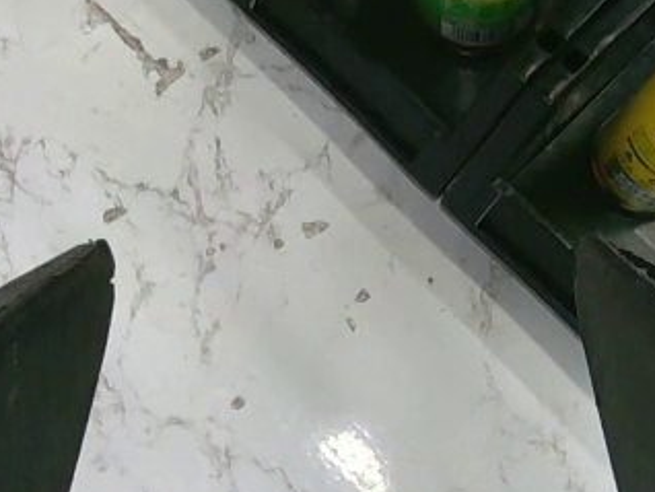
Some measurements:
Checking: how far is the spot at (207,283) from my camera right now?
333 mm
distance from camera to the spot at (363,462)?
316 mm
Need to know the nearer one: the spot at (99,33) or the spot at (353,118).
the spot at (353,118)
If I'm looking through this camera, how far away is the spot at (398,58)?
329 mm
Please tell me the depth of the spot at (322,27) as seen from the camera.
296 mm
